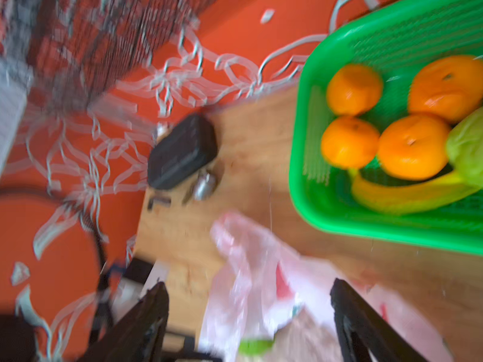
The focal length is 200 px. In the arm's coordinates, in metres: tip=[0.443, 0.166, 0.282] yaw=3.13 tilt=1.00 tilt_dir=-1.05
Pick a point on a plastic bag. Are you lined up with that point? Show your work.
Plastic bag: at (260, 277)
Spot straight below the gripper: (368, 271)
Error right in the image ≈ -0.120 m
Error up in the image ≈ -0.008 m
Image right, in the arm's axes = (cos(yaw), sin(yaw)) = (cos(3.13), sin(3.13)) = (-1.000, 0.012)
Image up, in the arm's axes = (-sin(yaw), cos(yaw)) = (-0.012, -1.000)
Move = error right × image right + error up × image up = -0.120 × (-1.000, 0.012) + (-0.008) × (-0.012, -1.000) = (0.120, 0.007) m
Goal = tip + move = (0.443, 0.166) + (0.120, 0.007) = (0.563, 0.173) m
Length of the move = √(0.120² + 0.007²) = 0.120 m
Lined up (within 0.02 m)? 0.120 ≥ 0.02, so no
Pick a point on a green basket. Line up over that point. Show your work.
Green basket: at (387, 44)
Spot straight below the gripper: (368, 271)
Error right in the image ≈ 0.084 m
Error up in the image ≈ 0.275 m
Image right, in the arm's axes = (cos(yaw), sin(yaw)) = (cos(3.13), sin(3.13)) = (-1.000, 0.012)
Image up, in the arm's axes = (-sin(yaw), cos(yaw)) = (-0.012, -1.000)
Move = error right × image right + error up × image up = 0.084 × (-1.000, 0.012) + 0.275 × (-0.012, -1.000) = (-0.087, -0.274) m
Goal = tip + move = (0.443, 0.166) + (-0.087, -0.274) = (0.356, -0.108) m
Length of the move = √((-0.087)² + (-0.274)²) = 0.287 m
Lined up before the move (within 0.02 m)? 0.287 ≥ 0.02, so no
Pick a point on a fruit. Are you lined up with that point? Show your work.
Fruit: at (449, 86)
Spot straight below the gripper: (368, 271)
Error right in the image ≈ 0.129 m
Error up in the image ≈ 0.193 m
Image right, in the arm's axes = (cos(yaw), sin(yaw)) = (cos(3.13), sin(3.13)) = (-1.000, 0.012)
Image up, in the arm's axes = (-sin(yaw), cos(yaw)) = (-0.012, -1.000)
Move = error right × image right + error up × image up = 0.129 × (-1.000, 0.012) + 0.193 × (-0.012, -1.000) = (-0.131, -0.191) m
Goal = tip + move = (0.443, 0.166) + (-0.131, -0.191) = (0.312, -0.025) m
Length of the move = √((-0.131)² + (-0.191)²) = 0.232 m
Lined up (within 0.02 m)? 0.232 ≥ 0.02, so no
